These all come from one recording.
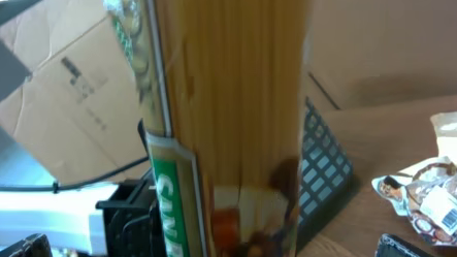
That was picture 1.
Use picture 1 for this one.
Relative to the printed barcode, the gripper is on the left.
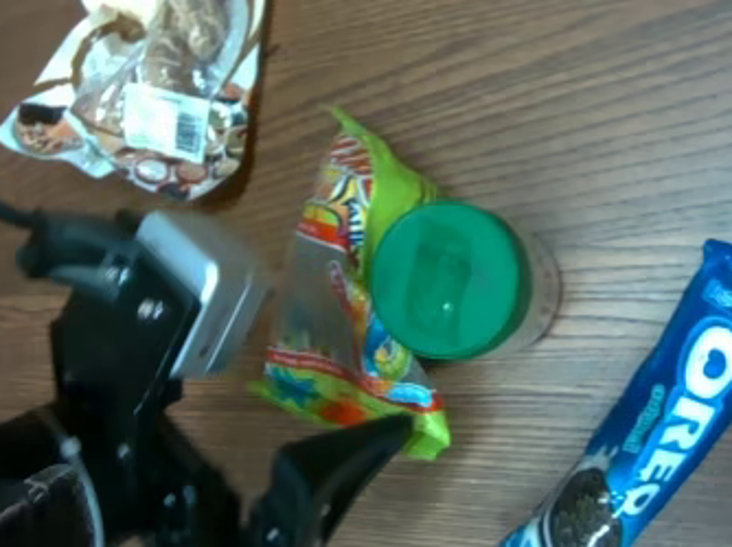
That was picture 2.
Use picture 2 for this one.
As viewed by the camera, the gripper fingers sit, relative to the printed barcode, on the right.
